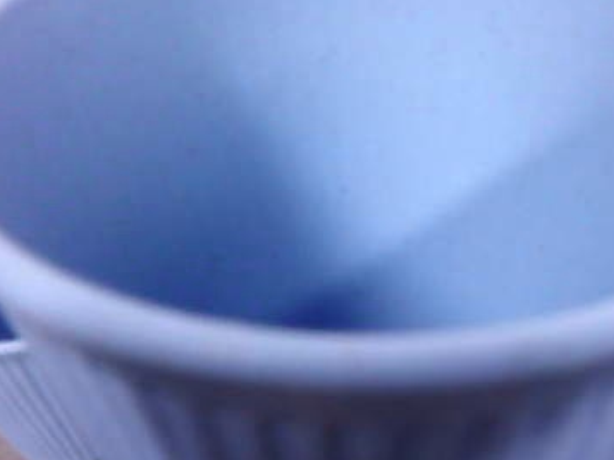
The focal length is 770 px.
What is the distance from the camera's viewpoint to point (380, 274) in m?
0.128

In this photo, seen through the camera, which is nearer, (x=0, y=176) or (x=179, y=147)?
(x=0, y=176)

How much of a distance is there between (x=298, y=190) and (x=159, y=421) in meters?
0.068

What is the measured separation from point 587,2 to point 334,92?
0.119 ft

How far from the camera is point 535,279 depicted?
112 millimetres

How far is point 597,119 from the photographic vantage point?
0.095 metres

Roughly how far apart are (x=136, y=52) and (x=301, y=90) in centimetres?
2.4

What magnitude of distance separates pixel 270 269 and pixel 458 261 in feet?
0.098

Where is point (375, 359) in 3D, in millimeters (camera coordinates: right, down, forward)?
(4, 8, 46)

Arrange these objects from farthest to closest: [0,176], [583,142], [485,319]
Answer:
[485,319] → [583,142] → [0,176]

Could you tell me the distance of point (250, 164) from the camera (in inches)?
4.49

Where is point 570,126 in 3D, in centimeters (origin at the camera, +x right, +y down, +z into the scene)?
(3.4, -1.4, 9.9)

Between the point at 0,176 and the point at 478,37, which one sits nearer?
the point at 0,176

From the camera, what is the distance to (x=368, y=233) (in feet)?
0.407

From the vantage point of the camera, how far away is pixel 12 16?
0.272ft

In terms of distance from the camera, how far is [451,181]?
11.5 cm

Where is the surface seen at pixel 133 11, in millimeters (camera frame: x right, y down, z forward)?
(-20, -25, 96)

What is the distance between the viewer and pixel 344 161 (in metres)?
0.117

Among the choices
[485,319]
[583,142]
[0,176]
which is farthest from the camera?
[485,319]

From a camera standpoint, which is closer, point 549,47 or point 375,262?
point 549,47

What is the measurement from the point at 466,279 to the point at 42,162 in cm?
6.6

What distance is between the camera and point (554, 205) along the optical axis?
0.344 ft
